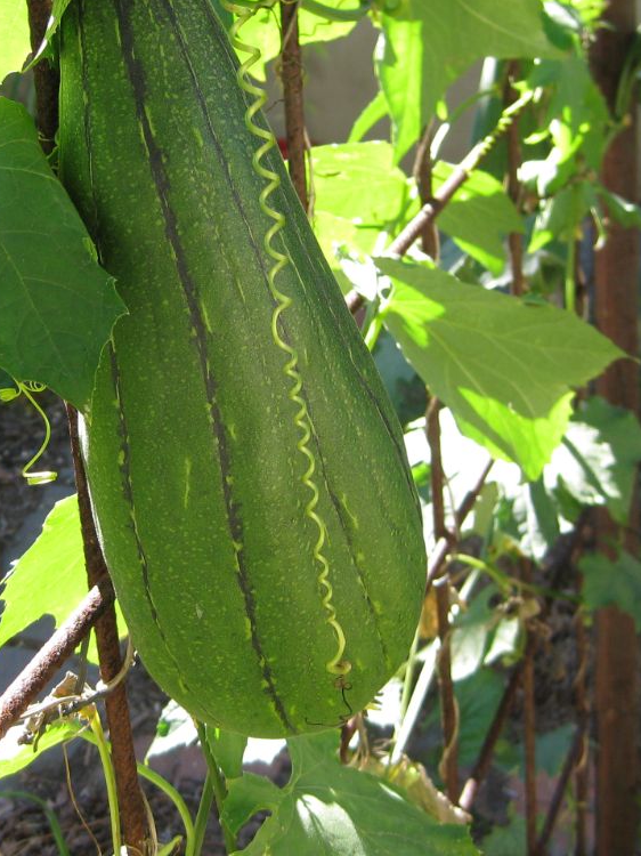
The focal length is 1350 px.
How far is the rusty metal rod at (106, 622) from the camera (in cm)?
73.9
